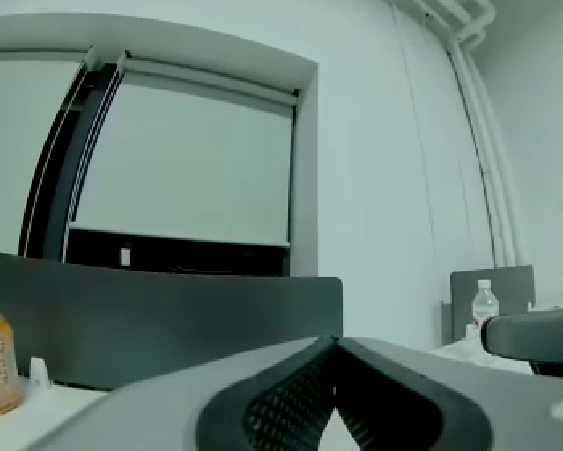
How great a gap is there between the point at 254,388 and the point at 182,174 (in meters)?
0.801

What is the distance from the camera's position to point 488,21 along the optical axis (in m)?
0.959

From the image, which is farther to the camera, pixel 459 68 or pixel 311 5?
pixel 459 68

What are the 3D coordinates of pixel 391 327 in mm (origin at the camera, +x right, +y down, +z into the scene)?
(339, 330, 684)

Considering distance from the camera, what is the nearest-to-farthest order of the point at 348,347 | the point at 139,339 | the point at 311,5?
the point at 348,347 → the point at 139,339 → the point at 311,5

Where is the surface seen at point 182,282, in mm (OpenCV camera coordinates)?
(-198, 112, 475)

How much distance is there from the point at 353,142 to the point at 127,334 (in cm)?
80.9

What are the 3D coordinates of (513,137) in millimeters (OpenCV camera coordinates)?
(1569, -617, 1146)

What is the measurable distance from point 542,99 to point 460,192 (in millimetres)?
1096

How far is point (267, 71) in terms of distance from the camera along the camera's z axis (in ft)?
2.745

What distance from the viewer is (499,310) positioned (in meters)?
0.714

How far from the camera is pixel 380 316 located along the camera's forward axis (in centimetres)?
67.7

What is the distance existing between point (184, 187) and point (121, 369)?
1.745 ft

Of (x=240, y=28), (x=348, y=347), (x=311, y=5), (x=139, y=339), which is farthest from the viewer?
(x=311, y=5)

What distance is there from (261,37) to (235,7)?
0.646 feet

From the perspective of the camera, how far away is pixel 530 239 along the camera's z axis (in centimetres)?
103.1

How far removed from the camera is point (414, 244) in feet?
2.561

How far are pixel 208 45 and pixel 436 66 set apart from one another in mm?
1349

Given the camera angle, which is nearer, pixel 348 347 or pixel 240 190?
pixel 348 347

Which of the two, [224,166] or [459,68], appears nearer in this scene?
[224,166]

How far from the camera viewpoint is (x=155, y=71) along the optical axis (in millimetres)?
783

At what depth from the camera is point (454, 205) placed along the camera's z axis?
91.5cm

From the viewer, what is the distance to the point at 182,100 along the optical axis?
32.06 inches
